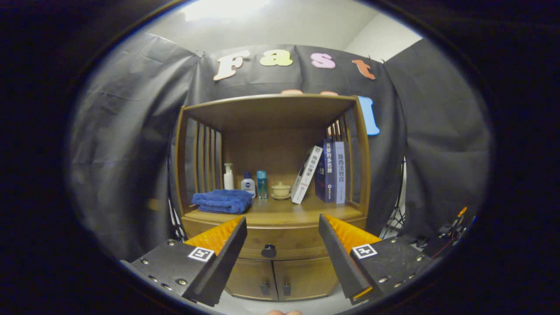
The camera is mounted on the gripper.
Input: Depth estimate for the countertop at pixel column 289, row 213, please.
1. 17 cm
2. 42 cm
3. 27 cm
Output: 2. 42 cm
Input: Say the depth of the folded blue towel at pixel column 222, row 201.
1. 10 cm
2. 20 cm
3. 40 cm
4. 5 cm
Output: 3. 40 cm
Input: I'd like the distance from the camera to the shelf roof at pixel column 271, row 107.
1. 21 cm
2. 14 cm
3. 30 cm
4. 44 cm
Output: 4. 44 cm
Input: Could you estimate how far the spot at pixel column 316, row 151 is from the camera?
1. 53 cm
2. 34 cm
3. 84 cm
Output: 1. 53 cm
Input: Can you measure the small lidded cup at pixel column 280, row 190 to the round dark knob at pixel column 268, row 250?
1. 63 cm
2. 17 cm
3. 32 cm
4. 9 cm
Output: 3. 32 cm
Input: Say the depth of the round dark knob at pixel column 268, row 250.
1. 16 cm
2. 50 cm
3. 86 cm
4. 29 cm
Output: 4. 29 cm
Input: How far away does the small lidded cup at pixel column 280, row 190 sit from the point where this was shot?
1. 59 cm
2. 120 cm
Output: 1. 59 cm
